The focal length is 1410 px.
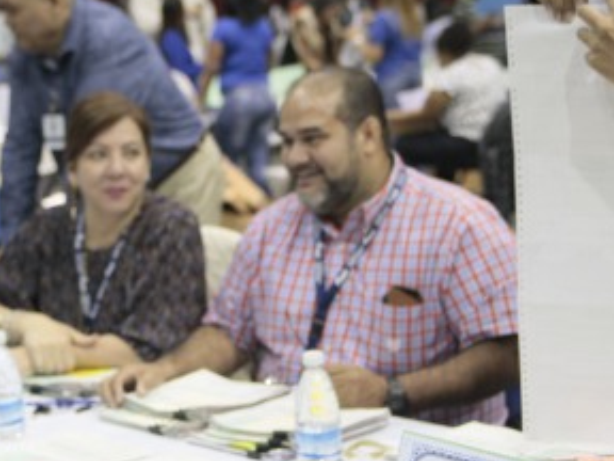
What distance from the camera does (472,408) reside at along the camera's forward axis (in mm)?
3046

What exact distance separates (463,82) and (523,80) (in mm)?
5683

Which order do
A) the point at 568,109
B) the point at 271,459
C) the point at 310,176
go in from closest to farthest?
the point at 568,109 < the point at 271,459 < the point at 310,176

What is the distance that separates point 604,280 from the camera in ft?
6.96

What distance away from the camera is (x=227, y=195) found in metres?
5.07

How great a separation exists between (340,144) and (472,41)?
17.1ft

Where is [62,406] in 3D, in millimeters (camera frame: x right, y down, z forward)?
(-518, 373, 2978)

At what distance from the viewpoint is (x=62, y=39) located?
4.54 metres

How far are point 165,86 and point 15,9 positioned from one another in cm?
58

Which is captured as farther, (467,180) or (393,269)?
(467,180)

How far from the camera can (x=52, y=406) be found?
2.97 m

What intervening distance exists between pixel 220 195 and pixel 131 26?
0.66 meters

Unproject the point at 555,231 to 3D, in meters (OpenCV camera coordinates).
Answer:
(0.37, 0.00, 2.14)

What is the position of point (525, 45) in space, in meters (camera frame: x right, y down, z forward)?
(0.33, -0.28, 2.12)

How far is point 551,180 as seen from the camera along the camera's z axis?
2.14 meters

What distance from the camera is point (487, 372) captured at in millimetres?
2893

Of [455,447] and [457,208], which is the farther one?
[457,208]

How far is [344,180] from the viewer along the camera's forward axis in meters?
3.03

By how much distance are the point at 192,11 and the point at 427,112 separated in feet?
15.1

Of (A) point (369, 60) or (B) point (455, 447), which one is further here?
(A) point (369, 60)

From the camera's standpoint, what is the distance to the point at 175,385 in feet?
9.74

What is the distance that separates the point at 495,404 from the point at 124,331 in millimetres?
882

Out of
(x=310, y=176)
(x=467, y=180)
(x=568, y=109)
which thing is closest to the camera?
(x=568, y=109)
